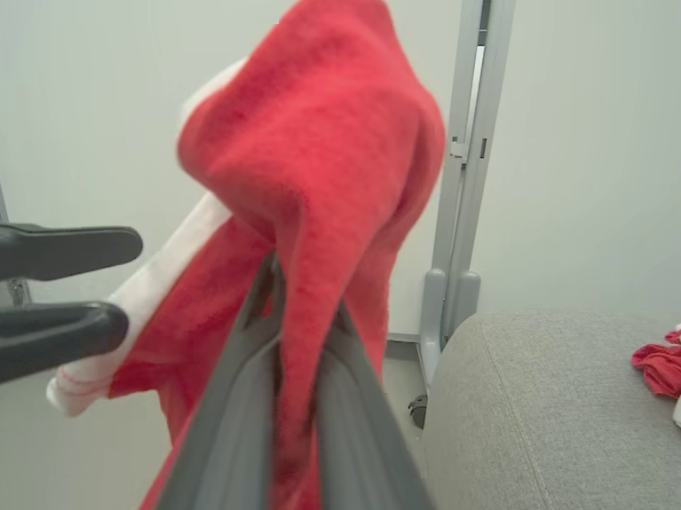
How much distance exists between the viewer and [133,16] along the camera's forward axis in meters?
0.737

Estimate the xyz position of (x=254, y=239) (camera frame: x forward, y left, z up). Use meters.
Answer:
(0.109, 0.022, 0.004)

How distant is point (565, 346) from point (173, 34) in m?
0.781

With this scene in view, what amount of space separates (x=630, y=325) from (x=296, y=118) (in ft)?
1.772

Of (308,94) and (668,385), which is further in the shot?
(668,385)

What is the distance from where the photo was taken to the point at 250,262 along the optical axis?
4.39 inches

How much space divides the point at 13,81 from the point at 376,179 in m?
1.024

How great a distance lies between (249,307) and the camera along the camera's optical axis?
89 mm

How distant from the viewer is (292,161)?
83 mm

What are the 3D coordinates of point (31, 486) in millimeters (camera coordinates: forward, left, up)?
(651, 498, -379)

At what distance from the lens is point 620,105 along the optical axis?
78.2 cm

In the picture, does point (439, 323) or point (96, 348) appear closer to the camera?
point (96, 348)

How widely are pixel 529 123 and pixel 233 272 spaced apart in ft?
2.655

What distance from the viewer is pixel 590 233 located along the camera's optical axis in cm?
86.9

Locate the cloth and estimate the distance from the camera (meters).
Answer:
(324, 151), 0.084 meters

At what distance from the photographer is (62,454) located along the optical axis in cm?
71.0

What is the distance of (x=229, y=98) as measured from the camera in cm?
8.8

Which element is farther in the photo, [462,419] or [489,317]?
[489,317]
